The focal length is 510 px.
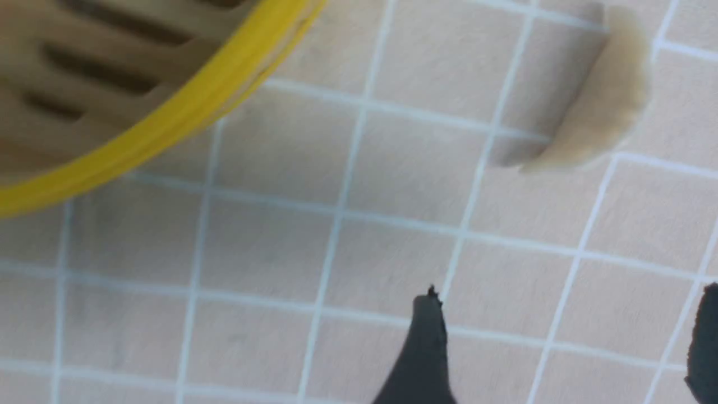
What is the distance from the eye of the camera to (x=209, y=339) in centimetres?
20.3

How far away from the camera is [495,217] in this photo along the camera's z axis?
0.197 meters

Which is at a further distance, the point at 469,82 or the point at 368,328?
the point at 368,328

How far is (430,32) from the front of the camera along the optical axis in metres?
0.178

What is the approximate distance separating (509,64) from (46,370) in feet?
0.703

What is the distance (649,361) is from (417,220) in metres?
0.117

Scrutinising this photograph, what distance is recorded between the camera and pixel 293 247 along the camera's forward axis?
19.5 cm

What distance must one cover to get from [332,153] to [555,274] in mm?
101

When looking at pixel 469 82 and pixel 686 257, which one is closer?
pixel 469 82

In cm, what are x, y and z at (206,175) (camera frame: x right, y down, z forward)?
(-6.0, -1.3, 18.6)

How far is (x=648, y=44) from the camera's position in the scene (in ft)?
0.599

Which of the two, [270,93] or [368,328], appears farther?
[368,328]

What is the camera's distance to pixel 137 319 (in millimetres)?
200

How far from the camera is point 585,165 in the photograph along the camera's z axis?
0.193 meters

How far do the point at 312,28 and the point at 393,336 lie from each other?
0.122 metres

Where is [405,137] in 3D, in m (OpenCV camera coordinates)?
(0.013, -0.027, 0.187)

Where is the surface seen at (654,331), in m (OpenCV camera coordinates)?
(0.118, 0.050, 0.212)

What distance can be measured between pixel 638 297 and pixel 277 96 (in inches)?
6.41

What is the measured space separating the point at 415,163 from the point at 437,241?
3.2cm

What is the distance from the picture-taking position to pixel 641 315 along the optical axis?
0.209 m

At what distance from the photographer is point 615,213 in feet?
0.650
